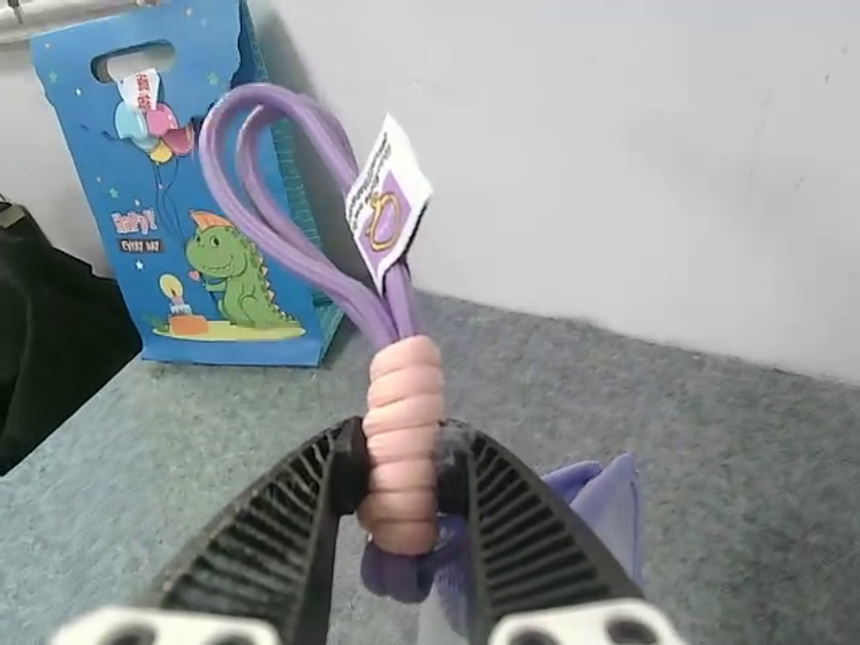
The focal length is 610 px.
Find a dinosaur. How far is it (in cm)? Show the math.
Location: (225, 258)
Opposite edges: (196, 211), (268, 328)
Size in the image = √((268 - 196)² + (328 - 211)²) = 137 px
True size ≈ 9.9 cm
Depth = focal length × true size / size in the image = 610 × 9.9 / 137 = 44.1 cm
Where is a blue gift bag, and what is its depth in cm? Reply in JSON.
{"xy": [180, 265], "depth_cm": 46.3}
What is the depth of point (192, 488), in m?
0.390
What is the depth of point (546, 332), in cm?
42.5
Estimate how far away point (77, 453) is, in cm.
44.6
